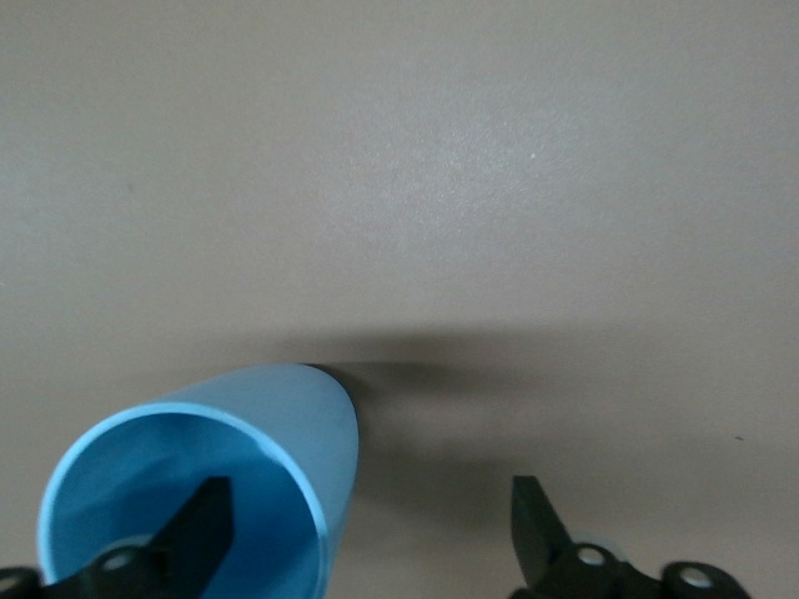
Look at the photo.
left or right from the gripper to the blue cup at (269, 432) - Left
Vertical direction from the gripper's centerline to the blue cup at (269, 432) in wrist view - Up
